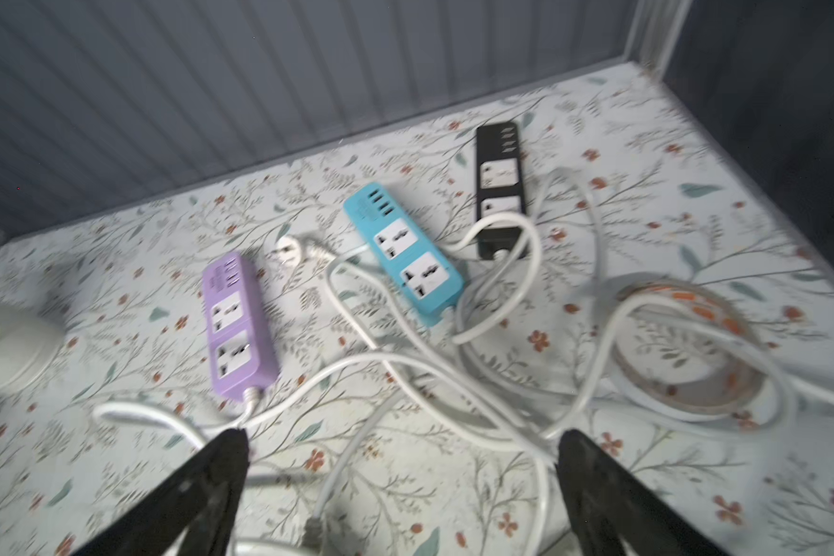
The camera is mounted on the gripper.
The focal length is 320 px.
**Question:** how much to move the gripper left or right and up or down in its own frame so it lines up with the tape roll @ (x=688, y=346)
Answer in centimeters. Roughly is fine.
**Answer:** 21 centimeters right, then 7 centimeters down.

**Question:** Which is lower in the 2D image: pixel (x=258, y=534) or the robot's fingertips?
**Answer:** Pixel (x=258, y=534).

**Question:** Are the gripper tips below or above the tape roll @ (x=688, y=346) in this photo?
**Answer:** Below.

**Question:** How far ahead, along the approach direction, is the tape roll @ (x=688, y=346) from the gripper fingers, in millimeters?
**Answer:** 128 millimeters.

